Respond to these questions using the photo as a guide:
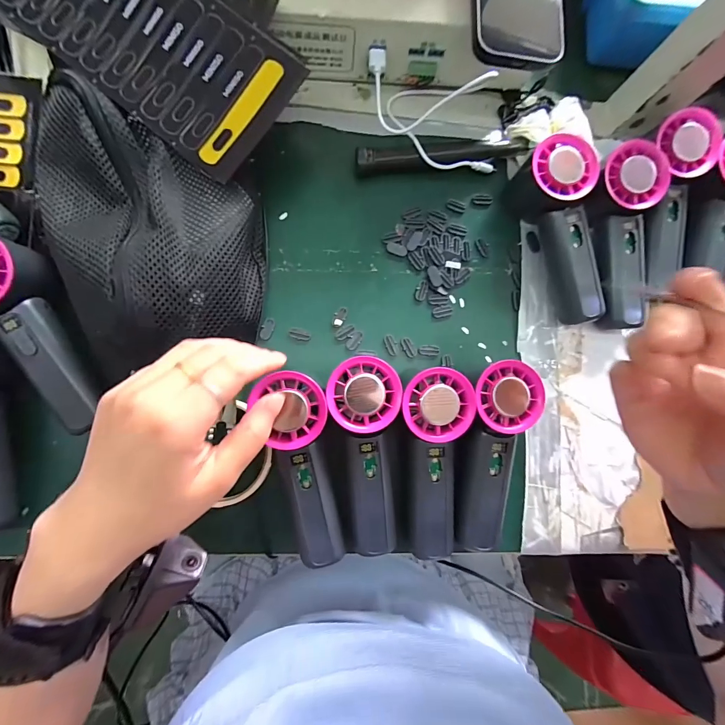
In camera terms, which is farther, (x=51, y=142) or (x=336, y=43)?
(x=336, y=43)

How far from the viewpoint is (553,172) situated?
0.298 m

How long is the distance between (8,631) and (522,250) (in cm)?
43.0

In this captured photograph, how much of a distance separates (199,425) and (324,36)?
33.0 centimetres

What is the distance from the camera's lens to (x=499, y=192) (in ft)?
1.136

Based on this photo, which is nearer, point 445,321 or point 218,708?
point 218,708

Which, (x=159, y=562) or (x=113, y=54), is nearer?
(x=159, y=562)

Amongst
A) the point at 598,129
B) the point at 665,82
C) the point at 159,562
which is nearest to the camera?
the point at 159,562

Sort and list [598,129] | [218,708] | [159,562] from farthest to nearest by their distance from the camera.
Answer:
[598,129]
[159,562]
[218,708]

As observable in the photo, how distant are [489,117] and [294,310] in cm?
27.2

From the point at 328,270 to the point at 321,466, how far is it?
0.172 m

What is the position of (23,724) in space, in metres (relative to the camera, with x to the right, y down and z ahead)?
(-0.203, 0.217, 0.213)

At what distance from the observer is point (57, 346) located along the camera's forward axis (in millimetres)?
263

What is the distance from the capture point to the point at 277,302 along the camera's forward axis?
31.8cm

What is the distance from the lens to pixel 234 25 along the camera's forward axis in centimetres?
27.0

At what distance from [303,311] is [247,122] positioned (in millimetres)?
150

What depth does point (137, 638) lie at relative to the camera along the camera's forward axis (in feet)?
1.401

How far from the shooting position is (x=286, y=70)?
269mm

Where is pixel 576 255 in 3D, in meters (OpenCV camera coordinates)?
(0.187, -0.094, 0.311)

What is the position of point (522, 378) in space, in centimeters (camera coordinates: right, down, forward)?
(12.9, 1.3, 28.6)

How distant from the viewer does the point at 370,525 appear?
281mm

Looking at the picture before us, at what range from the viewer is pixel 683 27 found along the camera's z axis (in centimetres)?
28.8

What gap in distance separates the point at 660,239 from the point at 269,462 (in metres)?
0.399
